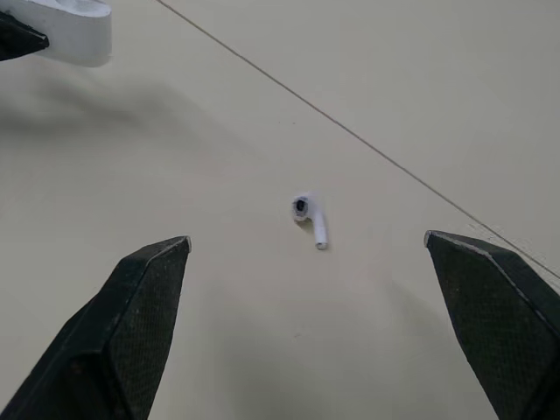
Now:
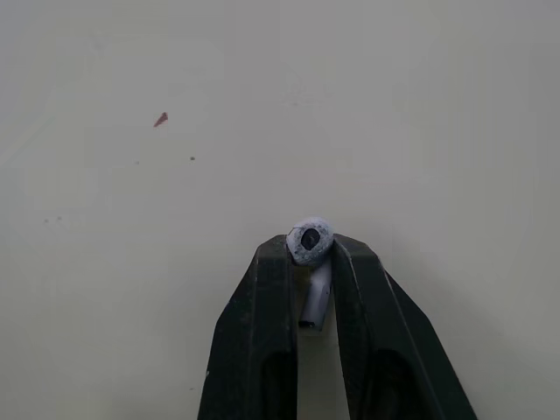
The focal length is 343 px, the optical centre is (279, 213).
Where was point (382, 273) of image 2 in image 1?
on the gripper
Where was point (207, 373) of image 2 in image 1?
on the gripper
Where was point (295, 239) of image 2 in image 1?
moved
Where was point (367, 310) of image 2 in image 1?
on the gripper
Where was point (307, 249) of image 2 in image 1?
on the gripper
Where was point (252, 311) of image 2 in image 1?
on the gripper
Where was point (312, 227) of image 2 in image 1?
moved
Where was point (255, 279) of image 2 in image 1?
on the gripper
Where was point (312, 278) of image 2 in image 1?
moved
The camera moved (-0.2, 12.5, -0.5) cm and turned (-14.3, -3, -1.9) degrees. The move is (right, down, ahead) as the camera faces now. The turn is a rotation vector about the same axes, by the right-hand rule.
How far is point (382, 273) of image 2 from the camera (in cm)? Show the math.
In image 1: it moves with the camera, so can't triangulate
Depth by eye ≈ 7.3 cm
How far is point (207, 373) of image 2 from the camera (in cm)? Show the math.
In image 1: it moves with the camera, so can't triangulate
Depth by eye ≈ 5.9 cm
